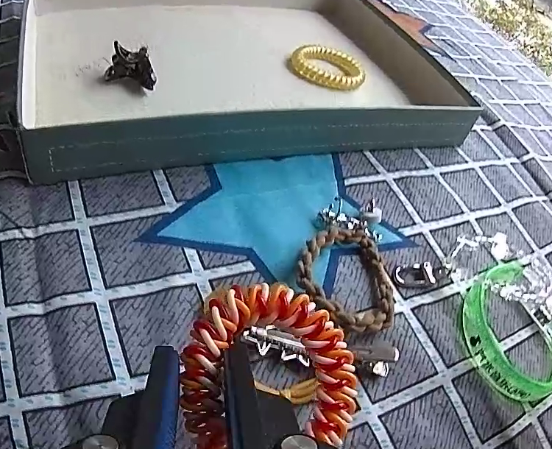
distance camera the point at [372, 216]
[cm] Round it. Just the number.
23
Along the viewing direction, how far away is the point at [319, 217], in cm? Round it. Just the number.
23
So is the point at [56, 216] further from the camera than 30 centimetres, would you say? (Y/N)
N
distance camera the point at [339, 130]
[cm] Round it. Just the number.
25
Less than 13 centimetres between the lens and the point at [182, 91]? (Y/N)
N
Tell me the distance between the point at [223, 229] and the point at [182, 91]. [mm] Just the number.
108
